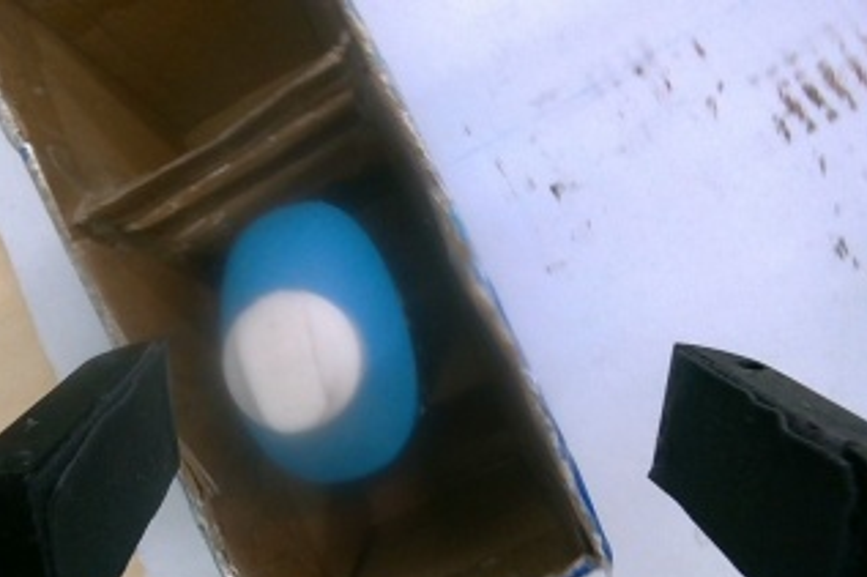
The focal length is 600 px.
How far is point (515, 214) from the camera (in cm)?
31.9
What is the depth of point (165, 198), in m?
0.199
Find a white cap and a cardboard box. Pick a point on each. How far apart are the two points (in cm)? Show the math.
White cap: pixel (294, 354), depth ≈ 13.2 cm
Cardboard box: pixel (195, 110), depth ≈ 32.0 cm
Gap across the image ≈ 14.3 cm
Depth gap = 32.0 - 13.2 = 18.8 cm
Total distance = √(gap across the image² + depth gap²) = √(14.3² + 18.8²) = 23.6 cm
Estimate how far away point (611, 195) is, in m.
0.313
